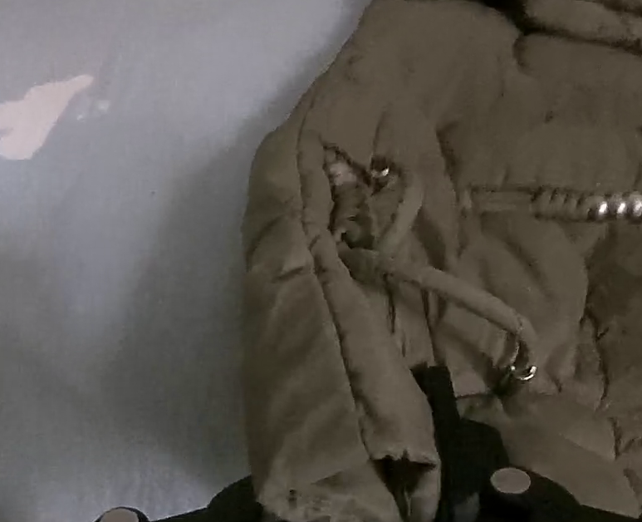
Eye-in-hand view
Can you tell how far the spot at x=570, y=460 is from the camera?
A. 12 cm
B. 7 cm
A. 12 cm
Give the depth of the spot at x=636, y=206 relative to the camera.
A. 9 cm
B. 4 cm
C. 2 cm
D. 18 cm
D. 18 cm
From where the camera stands, is the spot at x=541, y=61 or the spot at x=606, y=150 closer?
A. the spot at x=606, y=150
B. the spot at x=541, y=61
A. the spot at x=606, y=150
Who's closer to the camera, the spot at x=17, y=494 or the spot at x=397, y=102?
A. the spot at x=397, y=102
B. the spot at x=17, y=494
B. the spot at x=17, y=494
